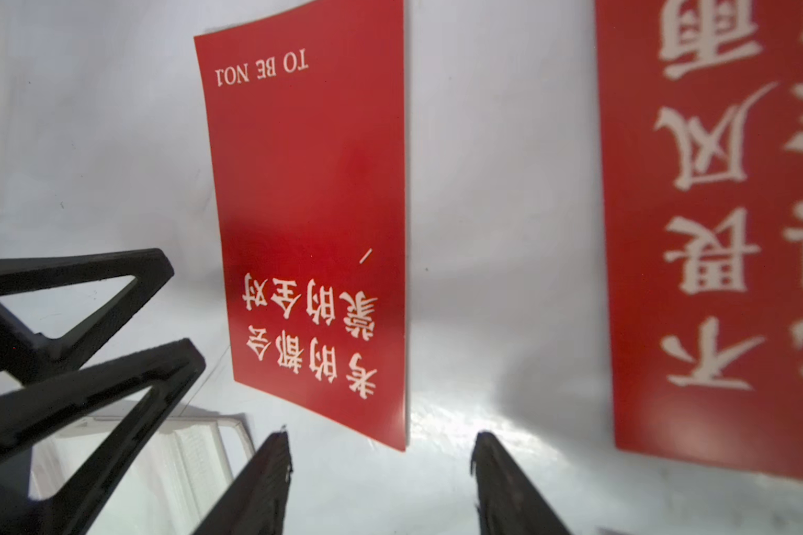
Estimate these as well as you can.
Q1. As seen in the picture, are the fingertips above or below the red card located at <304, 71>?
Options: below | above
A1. below

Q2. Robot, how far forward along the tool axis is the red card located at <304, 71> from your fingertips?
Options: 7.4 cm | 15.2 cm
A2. 7.4 cm

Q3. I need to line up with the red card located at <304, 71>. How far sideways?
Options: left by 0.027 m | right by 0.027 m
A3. left by 0.027 m

